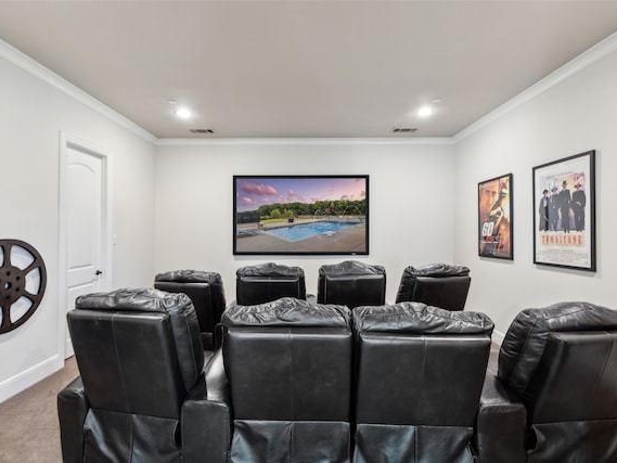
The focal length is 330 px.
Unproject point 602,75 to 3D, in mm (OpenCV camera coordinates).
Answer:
(2407, -1281, 2763)

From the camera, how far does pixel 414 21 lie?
237cm

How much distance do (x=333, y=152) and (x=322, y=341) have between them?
4329mm

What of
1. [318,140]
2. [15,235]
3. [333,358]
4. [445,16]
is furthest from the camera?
[318,140]

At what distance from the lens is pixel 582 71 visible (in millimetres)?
2938

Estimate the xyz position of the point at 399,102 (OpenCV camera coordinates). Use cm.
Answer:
(105, -150, 384)

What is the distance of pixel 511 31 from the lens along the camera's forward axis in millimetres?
2524

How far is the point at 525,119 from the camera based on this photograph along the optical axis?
3694 millimetres

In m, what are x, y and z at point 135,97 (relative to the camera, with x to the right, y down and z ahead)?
(-1.95, -1.51, 3.63)

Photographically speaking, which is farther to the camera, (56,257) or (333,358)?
(56,257)

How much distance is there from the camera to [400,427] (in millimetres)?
1571

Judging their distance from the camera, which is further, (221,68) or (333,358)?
(221,68)

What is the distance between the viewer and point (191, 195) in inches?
211

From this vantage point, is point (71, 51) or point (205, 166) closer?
point (71, 51)

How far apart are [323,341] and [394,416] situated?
514 mm

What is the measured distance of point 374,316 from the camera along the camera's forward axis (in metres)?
1.56

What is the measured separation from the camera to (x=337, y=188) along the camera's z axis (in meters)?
5.37

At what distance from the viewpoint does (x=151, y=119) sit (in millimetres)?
4358

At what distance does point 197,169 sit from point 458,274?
4.18 meters

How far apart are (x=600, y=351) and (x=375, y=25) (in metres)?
2.36

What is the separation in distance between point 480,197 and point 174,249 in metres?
4.71

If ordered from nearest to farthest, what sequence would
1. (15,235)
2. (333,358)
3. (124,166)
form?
1. (333,358)
2. (15,235)
3. (124,166)

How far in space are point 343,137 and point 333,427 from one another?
446 cm
